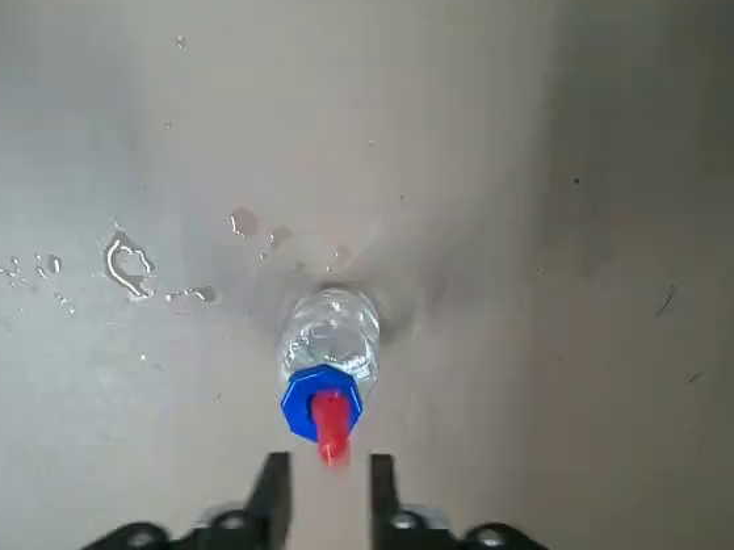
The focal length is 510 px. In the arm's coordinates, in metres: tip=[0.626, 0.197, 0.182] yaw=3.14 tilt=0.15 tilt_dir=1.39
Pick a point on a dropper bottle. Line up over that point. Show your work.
Dropper bottle: at (331, 336)
Spot straight below the gripper: (346, 378)
Gap right in the picture ≈ -0.010 m
Gap up in the picture ≈ 0.006 m
Picture right, in the arm's axes = (cos(yaw), sin(yaw)) = (cos(3.14), sin(3.14)) = (-1.000, 0.002)
Picture up, in the arm's axes = (-sin(yaw), cos(yaw)) = (-0.002, -1.000)
Move = gap right × picture right + gap up × picture up = -0.010 × (-1.000, 0.002) + 0.006 × (-0.002, -1.000) = (0.010, -0.006) m
Goal = tip + move = (0.626, 0.197) + (0.010, -0.006) = (0.636, 0.191) m
Distance to move = √(0.010² + (-0.006)²) = 0.012 m
Already lined up (within 0.02 m)? 0.012 < 0.02, so yes
